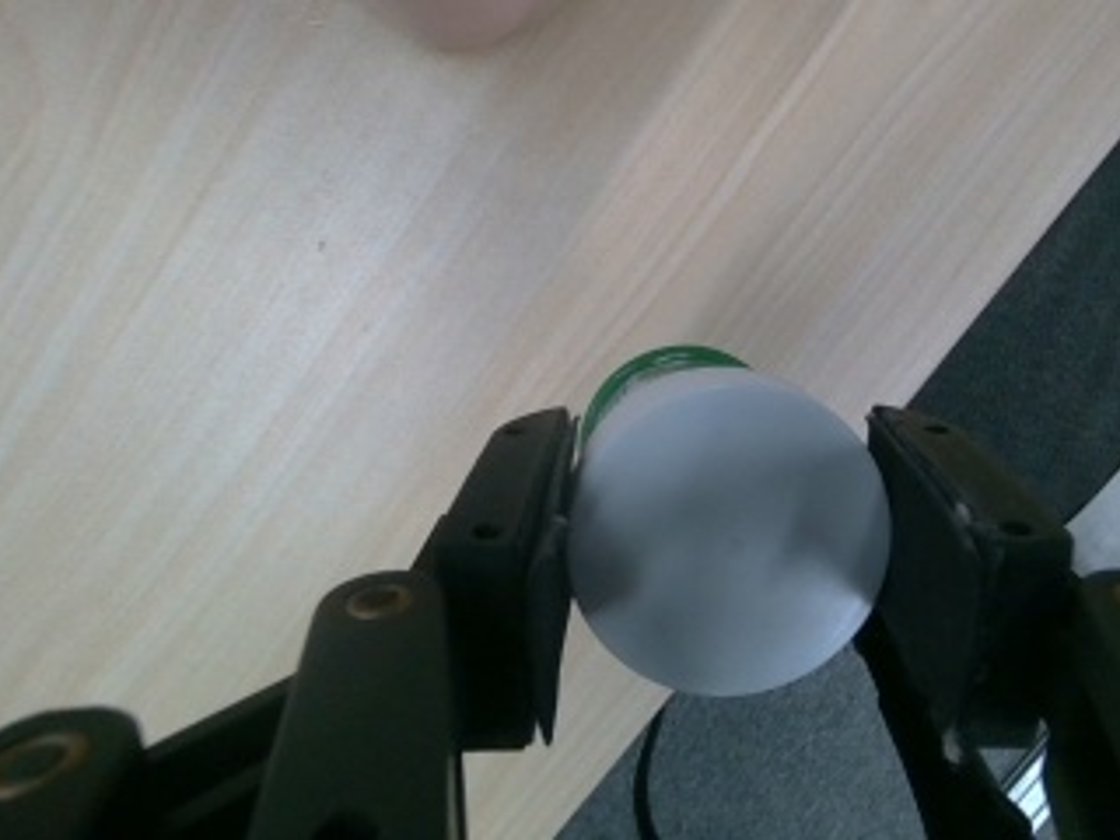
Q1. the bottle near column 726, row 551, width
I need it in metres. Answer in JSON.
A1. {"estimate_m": 0.039}

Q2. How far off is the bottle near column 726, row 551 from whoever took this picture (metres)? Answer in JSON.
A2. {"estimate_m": 0.091}

